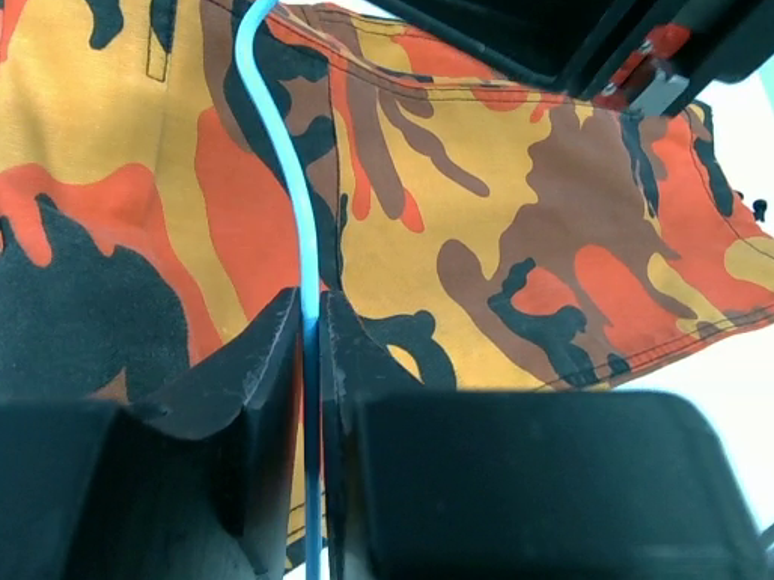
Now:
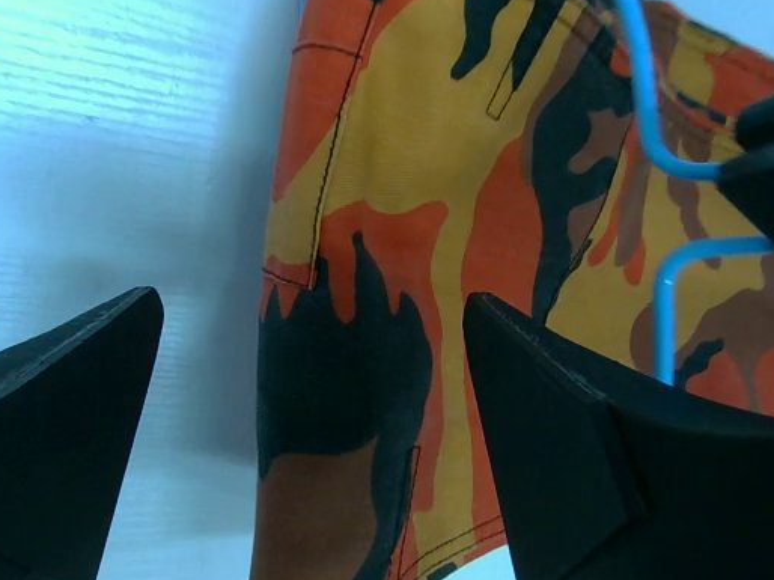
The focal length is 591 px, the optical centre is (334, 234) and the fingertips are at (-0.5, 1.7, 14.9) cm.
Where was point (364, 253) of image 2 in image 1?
[55, 211]
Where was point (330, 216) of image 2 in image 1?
out of view
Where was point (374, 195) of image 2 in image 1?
[56, 170]
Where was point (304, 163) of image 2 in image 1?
out of view
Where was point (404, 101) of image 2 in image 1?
[57, 82]
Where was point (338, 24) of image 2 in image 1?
out of view
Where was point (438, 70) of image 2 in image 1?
[77, 44]
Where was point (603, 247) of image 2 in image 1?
[362, 200]
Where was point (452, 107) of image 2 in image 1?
[106, 74]
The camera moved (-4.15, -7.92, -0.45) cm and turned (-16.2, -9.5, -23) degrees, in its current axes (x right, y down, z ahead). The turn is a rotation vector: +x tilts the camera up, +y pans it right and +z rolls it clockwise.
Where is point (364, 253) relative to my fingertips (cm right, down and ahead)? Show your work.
In image 1: (55, 211)
Lens distortion: small
Corrected for the turn = (55, 211) rotated by (16.2, 9.5, 23) degrees = (214, -45)
Shift in y = -45 − 253 = -298 px
Pixels from centre = -45 − 234 = -279 px
Depth = (focal length × move down − pixels from centre × move ahead) ÷ shift = (591 × (-7.92) − (-279) × (-0.45)) ÷ (-298) = (-4680.72 − 125.55) ÷ (-298) = -4806.27 ÷ (-298) = 16.1 cm
Right of the camera = (x − centre x) × depth ÷ focal length = (364 − 334) × 16.1 ÷ 591 = 0.8 cm
Down from the camera = (y − centre y) × depth ÷ focal length = (253 − 234) × 16.1 ÷ 591 = 0.5 cm
Offset = (right, down, depth) − fingertips = (0.8, 0.5, 16.1) − (-0.5, 1.7, 14.9) = (1.3, -1.2, 1.2) cm
If I closed now, would that point be between the fingertips? no
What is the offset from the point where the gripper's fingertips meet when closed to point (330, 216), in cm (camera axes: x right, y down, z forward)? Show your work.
In image 1: out of view, so can't triangulate
Estimated depth ≈ 15.9 cm
Right of the camera = (x − centre x) × depth ÷ focal length = (330 − 334) × 15.9 ÷ 591 = -0.1 cm
Down from the camera = (y − centre y) × depth ÷ focal length = (216 − 234) × 15.9 ÷ 591 = -0.5 cm
Offset = (right, down, depth) − fingertips = (-0.1, -0.5, 15.9) − (-0.5, 1.7, 14.9) = (0.4, -2.2, 1.0) cm
If I closed now, would that point be between the fingertips? no
